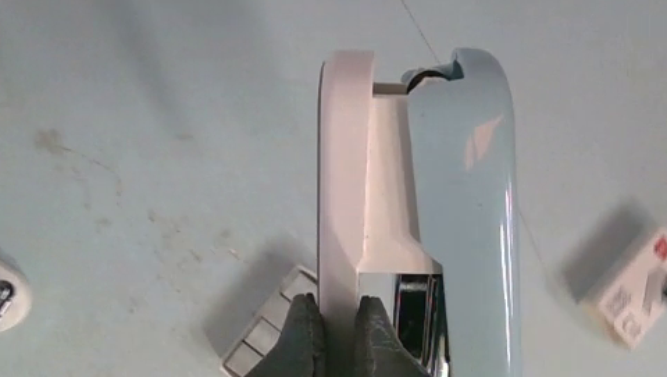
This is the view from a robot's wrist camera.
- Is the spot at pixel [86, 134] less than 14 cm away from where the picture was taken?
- no
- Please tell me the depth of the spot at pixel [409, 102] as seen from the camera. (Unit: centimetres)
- I'd say 11.1 cm.
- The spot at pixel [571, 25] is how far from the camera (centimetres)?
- Its depth is about 30.0 cm.
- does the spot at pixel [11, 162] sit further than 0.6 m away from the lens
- no
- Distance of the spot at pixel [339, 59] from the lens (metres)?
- Around 0.117 m.
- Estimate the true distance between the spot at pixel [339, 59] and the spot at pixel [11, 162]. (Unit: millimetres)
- Best guess: 196 mm.
